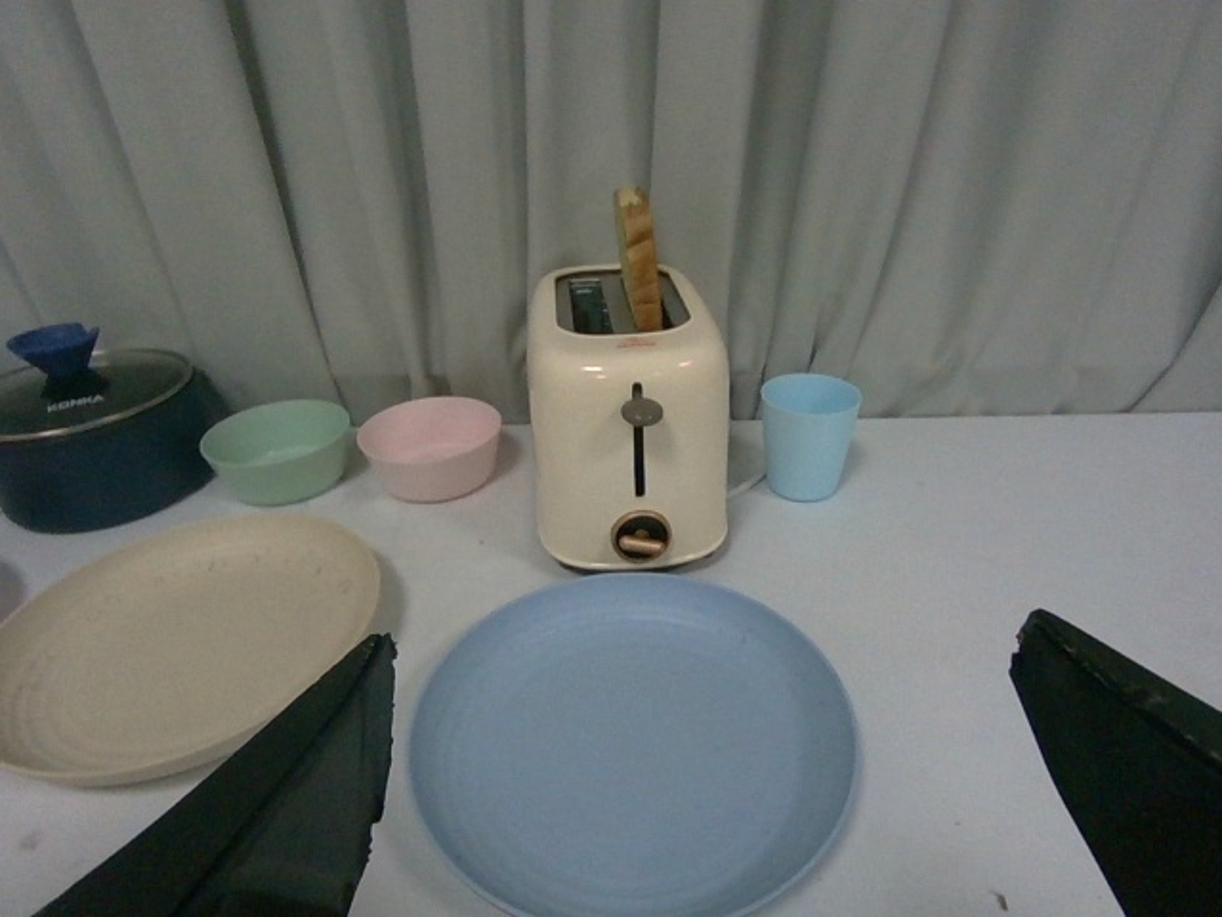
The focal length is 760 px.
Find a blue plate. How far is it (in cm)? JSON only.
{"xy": [631, 742], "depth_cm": 39.5}
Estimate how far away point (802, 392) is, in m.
0.62
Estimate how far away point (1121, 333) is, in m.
0.66
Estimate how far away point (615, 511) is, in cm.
48.6
